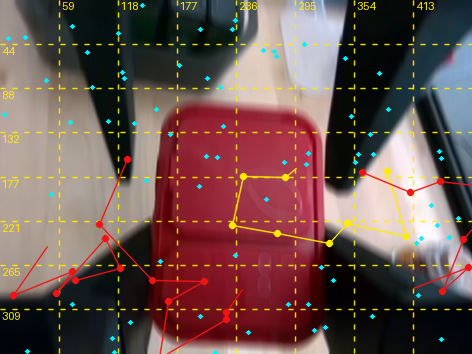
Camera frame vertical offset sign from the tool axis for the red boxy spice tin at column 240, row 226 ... up
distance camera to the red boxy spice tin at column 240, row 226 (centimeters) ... 8
